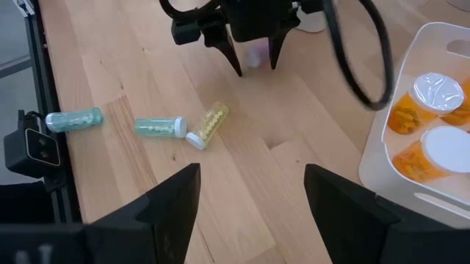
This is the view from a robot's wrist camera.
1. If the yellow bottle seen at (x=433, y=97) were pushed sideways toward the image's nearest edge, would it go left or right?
right
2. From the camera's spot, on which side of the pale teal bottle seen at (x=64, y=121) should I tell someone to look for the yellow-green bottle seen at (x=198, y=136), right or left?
right
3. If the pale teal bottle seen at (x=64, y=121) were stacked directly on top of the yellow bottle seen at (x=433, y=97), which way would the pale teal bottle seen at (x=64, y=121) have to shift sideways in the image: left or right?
right
